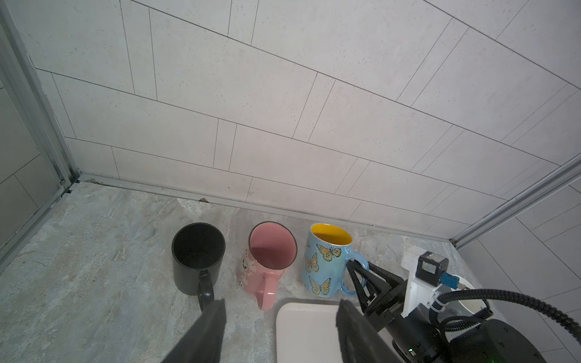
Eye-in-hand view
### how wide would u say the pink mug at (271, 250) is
Best guess: 2.8in.

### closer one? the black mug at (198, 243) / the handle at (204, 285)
The handle is closer.

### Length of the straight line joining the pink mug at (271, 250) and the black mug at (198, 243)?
About 5.3in.

